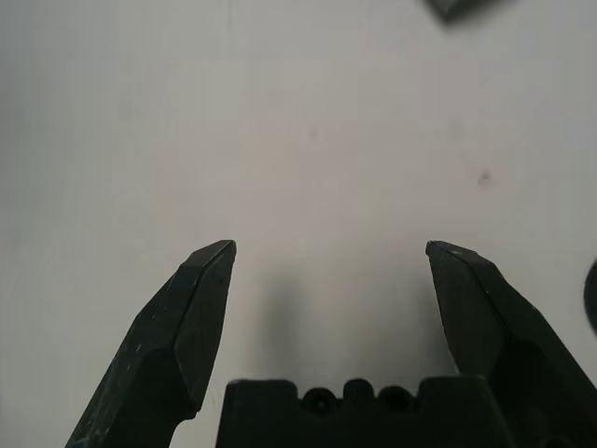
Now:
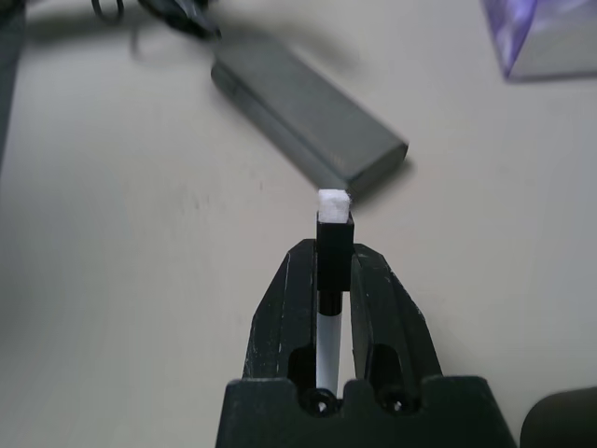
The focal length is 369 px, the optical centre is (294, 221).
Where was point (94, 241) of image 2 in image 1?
[91, 13]
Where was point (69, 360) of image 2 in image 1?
[75, 163]
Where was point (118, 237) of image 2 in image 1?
[124, 12]
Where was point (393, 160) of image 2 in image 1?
out of view
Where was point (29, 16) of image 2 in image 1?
out of view
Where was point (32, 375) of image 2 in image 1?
[29, 176]
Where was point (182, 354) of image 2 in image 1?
[218, 168]
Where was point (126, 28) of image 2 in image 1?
out of view
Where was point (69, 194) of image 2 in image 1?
out of view
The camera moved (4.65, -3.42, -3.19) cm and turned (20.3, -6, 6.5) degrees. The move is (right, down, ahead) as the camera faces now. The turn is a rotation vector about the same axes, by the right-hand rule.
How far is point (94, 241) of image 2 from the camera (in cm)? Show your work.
In image 1: (91, 13)
Lens distortion: small
With the camera's turn undone = (91, 13) rotated by (-20.3, 6, -6.5) degrees = (145, 185)
Shift in y = 185 - 241 = -56 px
Pixels from centre = 185 - 221 = -36 px
Depth = (focal length * move down - pixels from centre * move ahead) / shift = (369 * (-3.42) - (-36) * (-3.19)) / (-56) = (-1261.98 - 114.84) / (-56) = -1376.82 / (-56) = 24.6 cm
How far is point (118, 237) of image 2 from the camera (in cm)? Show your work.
In image 1: (124, 12)
Lens distortion: small
With the camera's turn undone = (124, 12) rotated by (-20.3, 6, -6.5) degrees = (172, 180)
Shift in y = 180 - 237 = -57 px
Pixels from centre = 180 - 221 = -41 px
Depth = (focal length * move down - pixels from centre * move ahead) / shift = (369 * (-3.42) - (-41) * (-3.19)) / (-57) = (-1261.98 - 130.79) / (-57) = -1392.77 / (-57) = 24.4 cm
